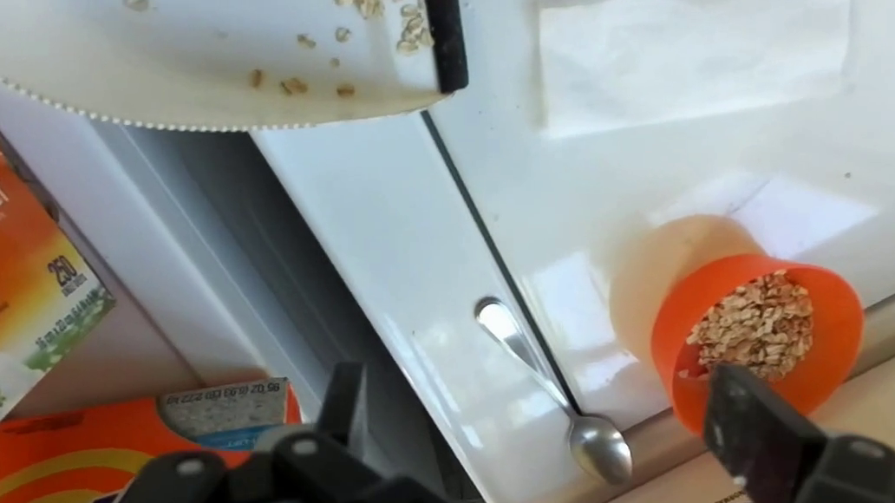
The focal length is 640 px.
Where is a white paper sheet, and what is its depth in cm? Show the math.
Location: (696, 61)
Edge pixels: (540, 73), (848, 43)
Apparent size = √((848 - 540)² + (73 - 43)²) = 309 px
Actual size ≈ 17.0 cm
Depth = focal length × actual size / apparent size = 640 × 17.0 / 309 = 35.2 cm
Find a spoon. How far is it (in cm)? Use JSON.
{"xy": [598, 443], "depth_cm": 42.7}
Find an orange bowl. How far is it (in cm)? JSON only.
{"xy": [837, 338], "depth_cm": 39.7}
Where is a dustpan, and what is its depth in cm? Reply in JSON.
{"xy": [183, 61], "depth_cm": 30.5}
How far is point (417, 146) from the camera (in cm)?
34.3
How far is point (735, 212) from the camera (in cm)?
38.0
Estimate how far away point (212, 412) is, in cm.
35.1
